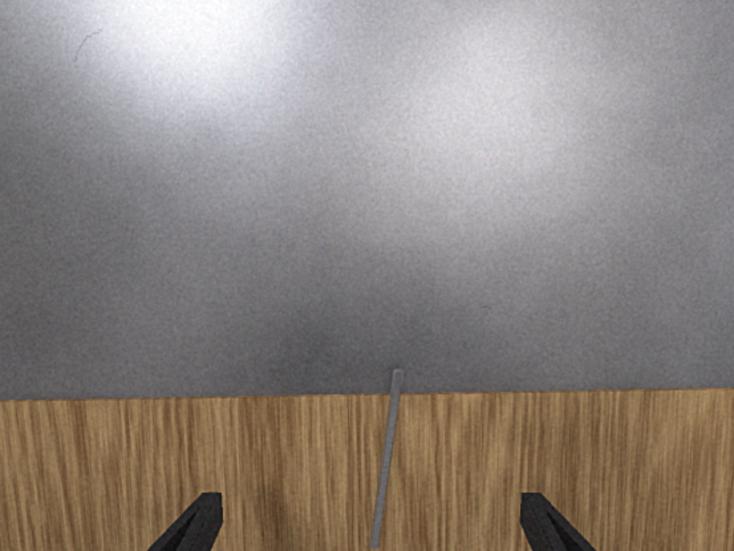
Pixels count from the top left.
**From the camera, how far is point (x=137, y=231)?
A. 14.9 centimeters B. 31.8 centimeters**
A

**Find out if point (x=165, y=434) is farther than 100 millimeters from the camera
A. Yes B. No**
A

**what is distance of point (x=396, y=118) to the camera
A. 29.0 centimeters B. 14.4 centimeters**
B

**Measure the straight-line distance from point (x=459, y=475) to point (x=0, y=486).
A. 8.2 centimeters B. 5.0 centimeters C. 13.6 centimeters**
C

